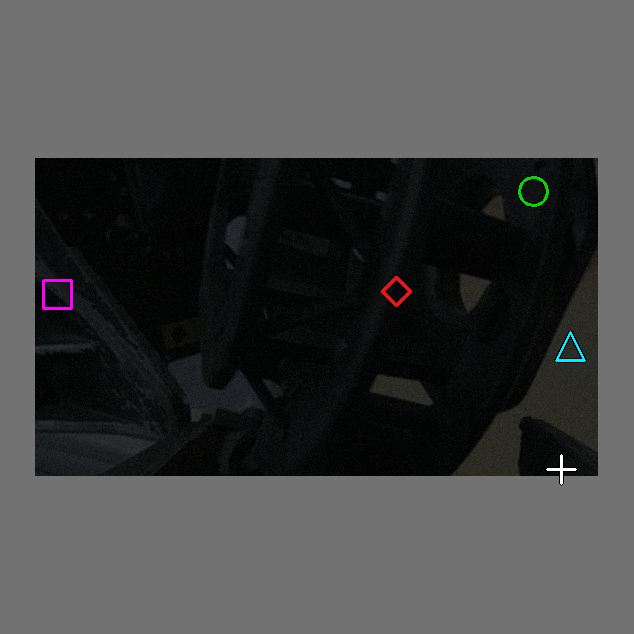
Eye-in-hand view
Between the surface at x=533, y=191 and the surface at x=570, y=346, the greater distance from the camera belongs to the surface at x=570, y=346.
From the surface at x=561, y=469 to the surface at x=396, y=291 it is 5.2 cm.
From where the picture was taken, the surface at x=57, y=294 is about 16.7 cm away.
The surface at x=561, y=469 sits 11.5 cm from the camera.
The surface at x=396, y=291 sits 9.6 cm from the camera.
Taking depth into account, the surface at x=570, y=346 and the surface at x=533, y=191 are 38.0 cm apart.
